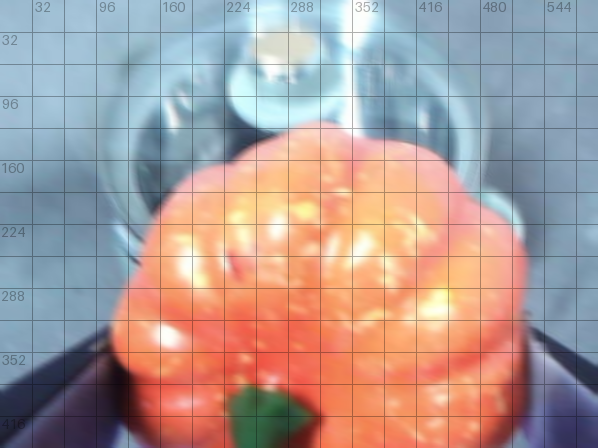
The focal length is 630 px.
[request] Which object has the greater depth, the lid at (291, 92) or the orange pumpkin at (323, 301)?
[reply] lid
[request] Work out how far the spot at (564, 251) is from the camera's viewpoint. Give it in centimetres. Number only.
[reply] 49.0
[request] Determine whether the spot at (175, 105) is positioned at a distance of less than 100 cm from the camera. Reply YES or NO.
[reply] YES
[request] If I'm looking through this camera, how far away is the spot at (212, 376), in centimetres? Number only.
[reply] 11.6
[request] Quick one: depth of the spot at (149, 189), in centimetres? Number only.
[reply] 42.8
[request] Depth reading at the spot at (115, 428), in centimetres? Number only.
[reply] 12.8
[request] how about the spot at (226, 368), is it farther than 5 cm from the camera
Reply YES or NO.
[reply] YES
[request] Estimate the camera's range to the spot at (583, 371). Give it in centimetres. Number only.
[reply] 11.1
